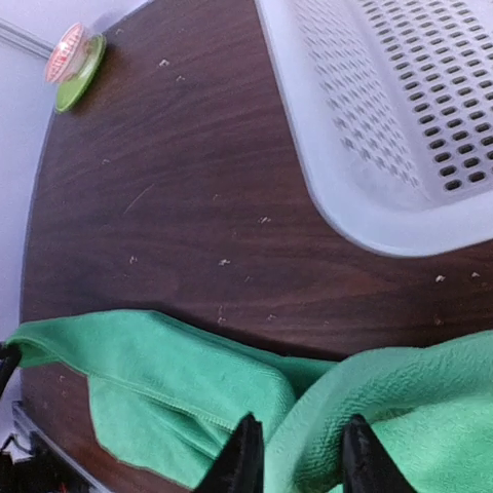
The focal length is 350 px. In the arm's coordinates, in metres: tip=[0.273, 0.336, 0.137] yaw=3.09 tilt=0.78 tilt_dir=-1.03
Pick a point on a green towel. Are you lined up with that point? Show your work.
Green towel: pixel (415, 395)
Going straight down, the gripper lands at: (400, 368)
Gap right in the image: about 0.031 m
Gap up in the image: about 0.010 m (measured in the arm's xy plane; from this camera angle, the point appears below the landing spot)
Image right, in the arm's axes = (cos(yaw), sin(yaw)) = (cos(3.09), sin(3.09)) = (-0.999, 0.052)
Image up, in the arm's axes = (-sin(yaw), cos(yaw)) = (-0.052, -0.999)
Move = gap right * image right + gap up * image up = 0.031 * (-0.999, 0.052) + 0.010 * (-0.052, -0.999) = (-0.031, -0.008) m
New position = tip + move = (0.273, 0.336) + (-0.031, -0.008) = (0.242, 0.328) m
Length of the move = sqrt((-0.031)^2 + (-0.008)^2) = 0.032 m
Lined up (within 0.02 m)? 0.032 >= 0.02, so no
